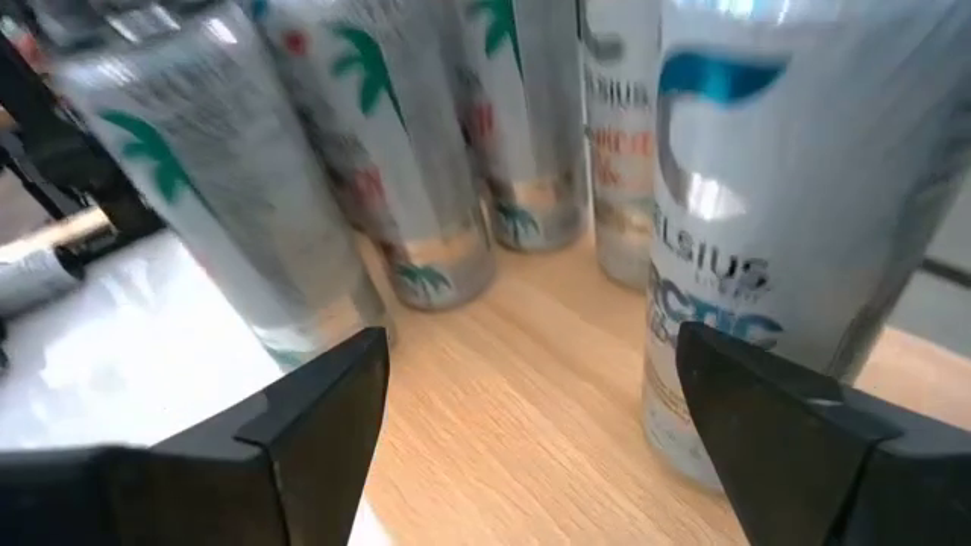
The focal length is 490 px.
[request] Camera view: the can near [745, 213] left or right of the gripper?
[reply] Right
